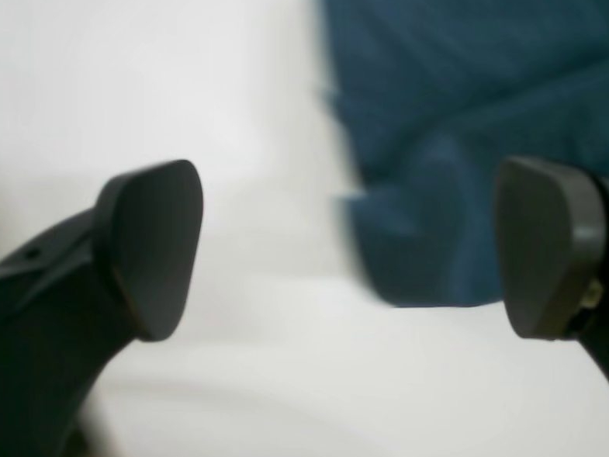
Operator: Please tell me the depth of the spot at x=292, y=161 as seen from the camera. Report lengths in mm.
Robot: 224 mm
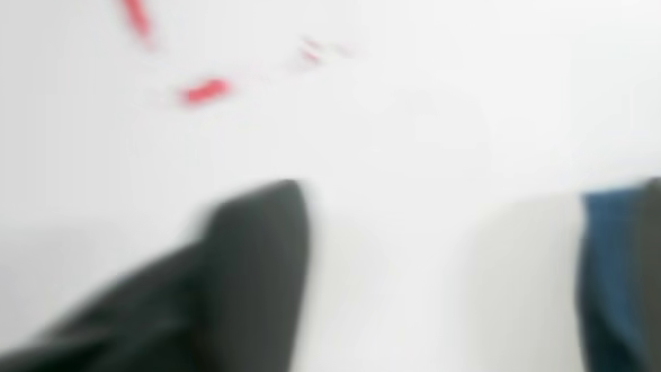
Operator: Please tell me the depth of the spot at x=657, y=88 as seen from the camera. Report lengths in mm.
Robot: 171 mm
